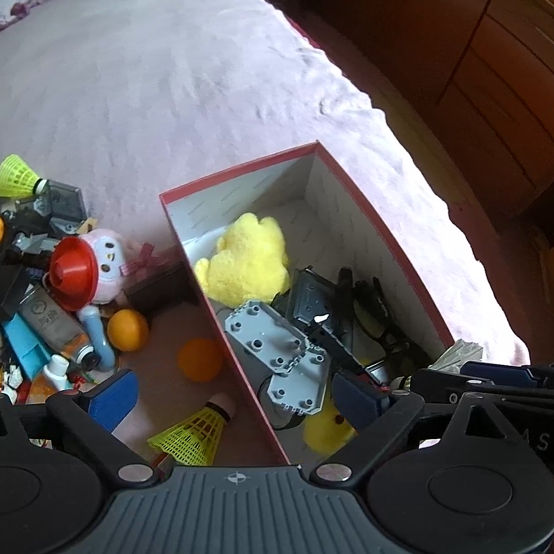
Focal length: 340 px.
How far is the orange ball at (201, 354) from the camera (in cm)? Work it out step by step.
True span ~ 4.0 cm
Edge pixels: (201, 338), (201, 382)
Span in pixels = 382 - 338 = 44 px
Depth = focal length * true span / span in pixels = 340 * 4.0 / 44 = 30.9 cm
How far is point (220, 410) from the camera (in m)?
0.280
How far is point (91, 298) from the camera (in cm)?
28.8
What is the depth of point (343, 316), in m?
0.298
